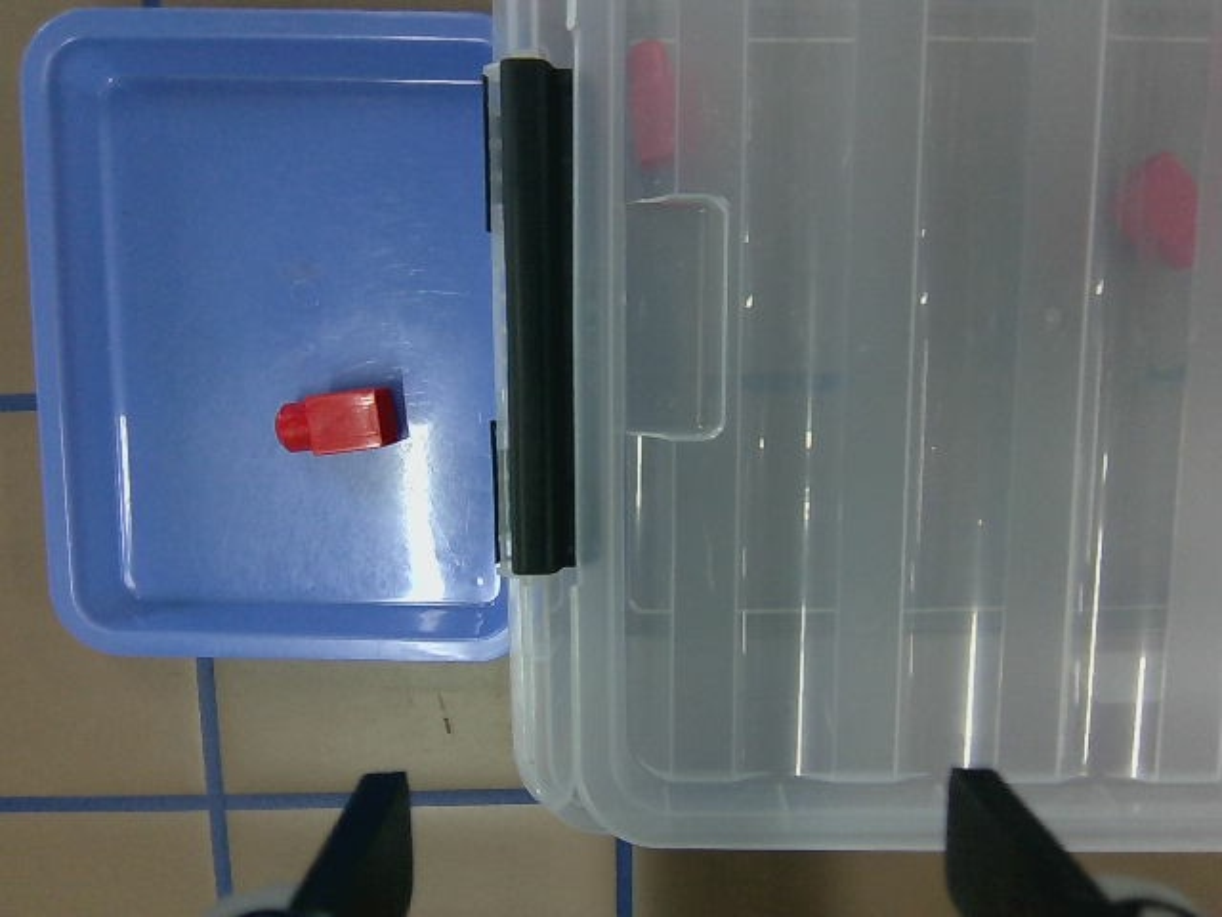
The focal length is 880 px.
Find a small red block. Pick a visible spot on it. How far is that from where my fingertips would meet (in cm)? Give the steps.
Where the fingertips would meet: pixel (684, 779), depth ≈ 16.0 cm
Small red block: pixel (342, 421), depth ≈ 45.8 cm
Ahead = object depth - fingertip depth = 45.8 - 16.0 = 29.8 cm
Right of the fingertips ≈ -15.5 cm
Down from the fingertips ≈ -7.7 cm
Straight-line distance = √(ahead² + right² + down²) = √(29.8² + (-15.5)² + (-7.7)²) = 34.5 cm
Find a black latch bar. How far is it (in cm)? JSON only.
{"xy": [535, 314], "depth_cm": 30.9}
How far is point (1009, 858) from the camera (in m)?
0.12
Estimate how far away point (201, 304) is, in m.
0.48
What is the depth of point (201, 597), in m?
0.50
